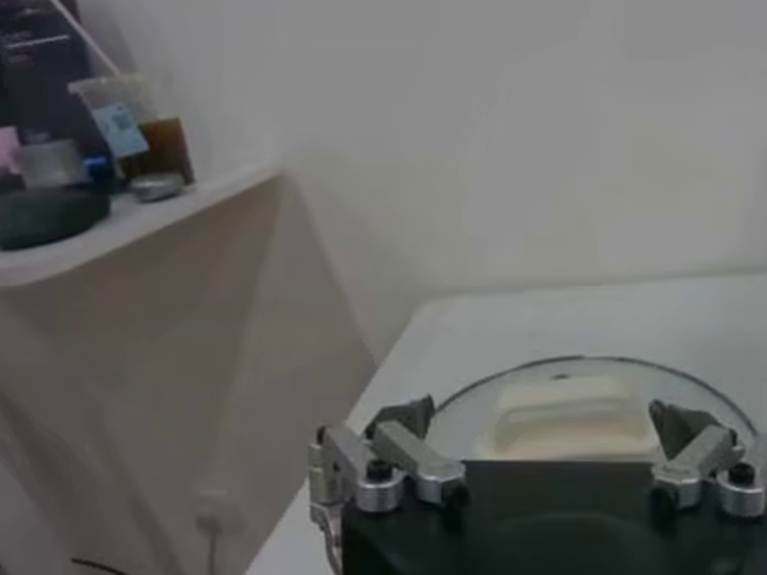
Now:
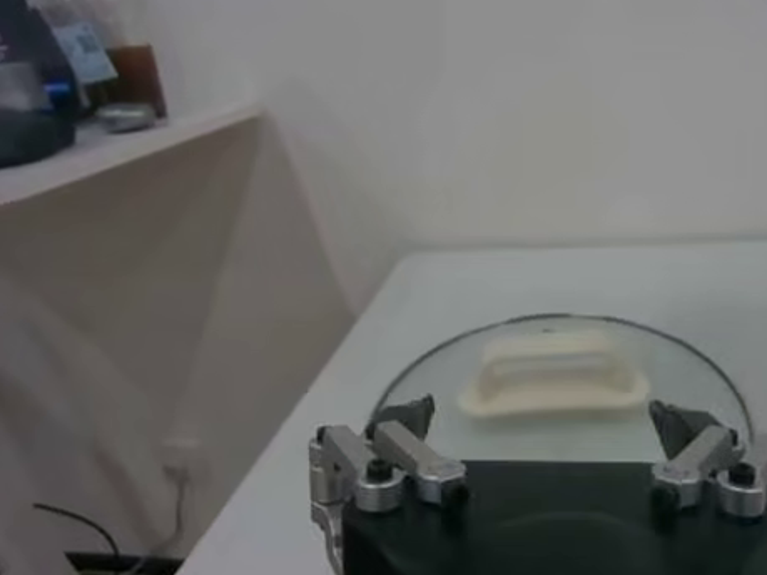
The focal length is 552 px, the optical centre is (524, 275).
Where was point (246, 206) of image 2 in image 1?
[270, 261]
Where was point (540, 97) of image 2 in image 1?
[547, 144]
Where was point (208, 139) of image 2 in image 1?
[232, 199]
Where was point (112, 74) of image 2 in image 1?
[144, 147]
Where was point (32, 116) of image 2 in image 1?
[71, 192]
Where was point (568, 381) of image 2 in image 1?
[584, 428]
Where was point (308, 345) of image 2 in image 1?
[333, 393]
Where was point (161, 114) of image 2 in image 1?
[189, 181]
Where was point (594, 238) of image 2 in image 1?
[608, 276]
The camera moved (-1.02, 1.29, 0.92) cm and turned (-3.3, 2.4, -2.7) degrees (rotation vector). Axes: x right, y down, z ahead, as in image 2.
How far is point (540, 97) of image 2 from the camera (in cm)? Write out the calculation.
In image 1: (547, 144)
Lens distortion: small
With the camera's turn undone = (547, 144) rotated by (3.3, -2.4, 2.7) degrees = (531, 111)
Shift in y = 111 - 97 = 14 px
Pixels from centre = 111 - 275 = -164 px
Depth = (focal length * move down - pixels from centre * move ahead) / shift = (552 * 1.29 - (-164) * 0.92) / 14 = (712.08 - (-150.88)) / 14 = 862.96 / 14 = 61.6 cm
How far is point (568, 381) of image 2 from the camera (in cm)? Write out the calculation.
In image 1: (584, 428)
Lens distortion: small
With the camera's turn undone = (584, 428) rotated by (3.3, -2.4, 2.7) degrees = (554, 396)
Shift in y = 396 - 381 = 15 px
Pixels from centre = 396 - 275 = 121 px
Depth = (focal length * move down - pixels from centre * move ahead) / shift = (552 * 1.29 - 121 * 0.92) / 15 = (712.08 - 111.32) / 15 = 600.76 / 15 = 40.1 cm
